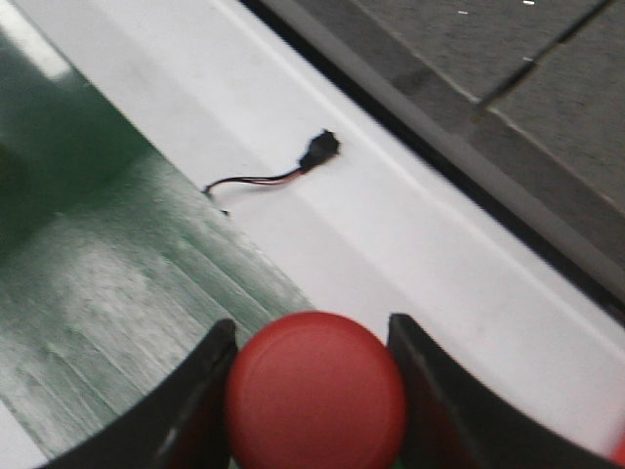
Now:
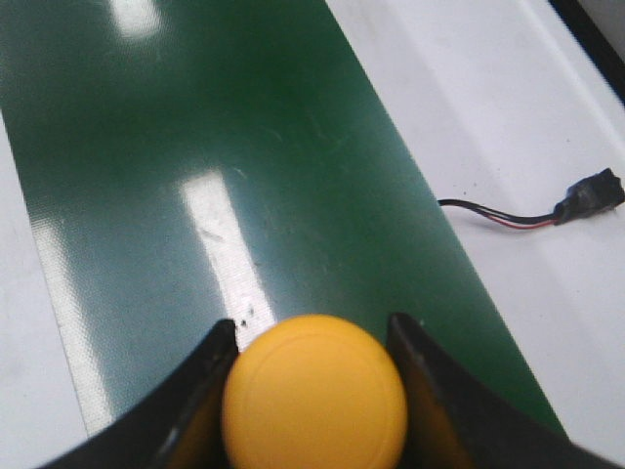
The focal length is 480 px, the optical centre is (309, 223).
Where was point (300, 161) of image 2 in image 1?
[90, 181]
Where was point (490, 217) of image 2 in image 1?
[255, 182]
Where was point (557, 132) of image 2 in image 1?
[290, 114]
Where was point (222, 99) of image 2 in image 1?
[22, 157]
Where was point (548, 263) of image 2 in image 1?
[304, 200]
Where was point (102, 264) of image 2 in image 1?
out of view
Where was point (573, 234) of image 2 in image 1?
[316, 177]
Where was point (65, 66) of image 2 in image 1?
out of view
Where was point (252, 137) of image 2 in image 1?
[51, 175]
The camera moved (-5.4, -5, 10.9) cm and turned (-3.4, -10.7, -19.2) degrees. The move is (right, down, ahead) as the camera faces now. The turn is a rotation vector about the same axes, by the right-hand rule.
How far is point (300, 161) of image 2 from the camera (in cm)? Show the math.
In image 1: (90, 181)
Lens distortion: small
Without the rotation = (90, 181) rotated by (3.4, 10.7, 19.2) degrees = (216, 104)
Disparity in x = 216 - 300 = -84 px
Pixels from centre = 216 - 309 = -93 px
Depth = (focal length * move right - pixels from centre * move ahead) / disparity = (480 * (-5.4) - (-93) * 10.9) / (-84) = (-2592 - (-1013.7)) / (-84) = -1578.3 / (-84) = 18.8 cm
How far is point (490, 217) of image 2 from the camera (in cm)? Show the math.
In image 1: (255, 182)
Lens distortion: small
Without the rotation = (255, 182) rotated by (3.4, 10.7, 19.2) degrees = (365, 153)
Disparity in x = 365 - 490 = -125 px
Pixels from centre = 365 - 309 = 56 px
Depth = (focal length * move right - pixels from centre * move ahead) / disparity = (480 * (-5.4) - 56 * 10.9) / (-125) = (-2592 - 610.4) / (-125) = -3202.4 / (-125) = 25.6 cm
